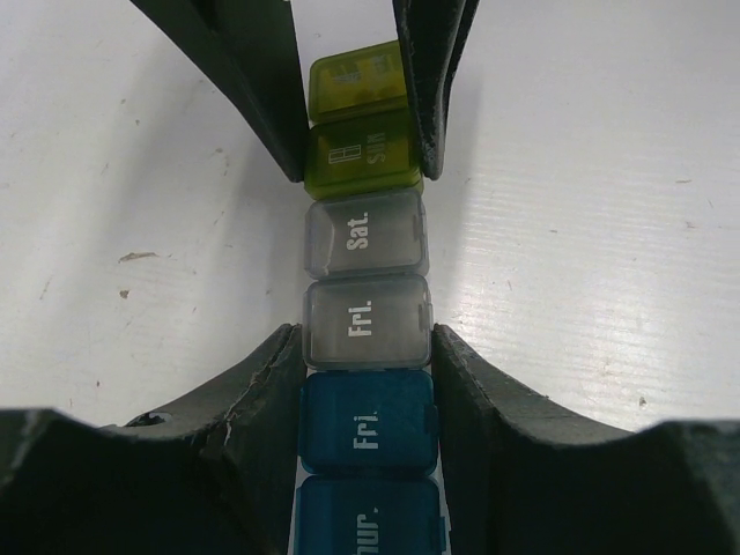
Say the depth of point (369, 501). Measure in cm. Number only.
12
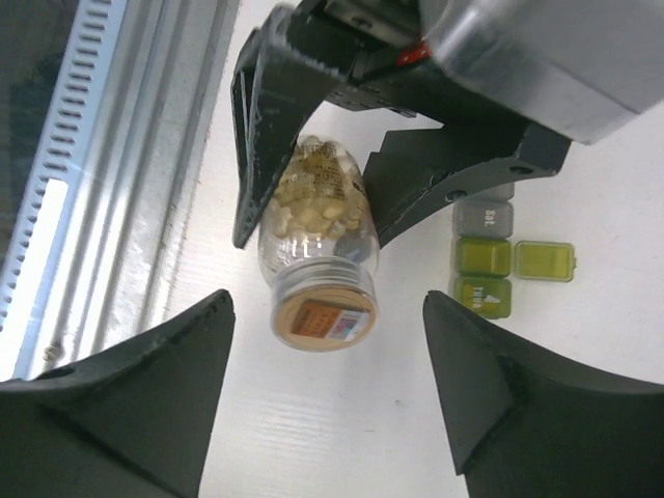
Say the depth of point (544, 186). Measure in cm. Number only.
32
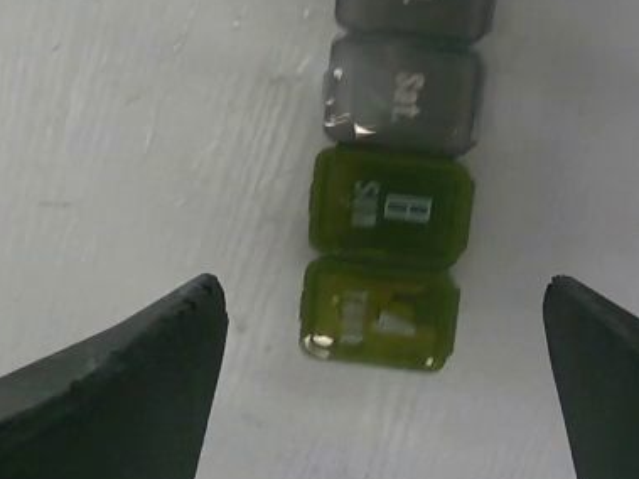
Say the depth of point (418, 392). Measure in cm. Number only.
20
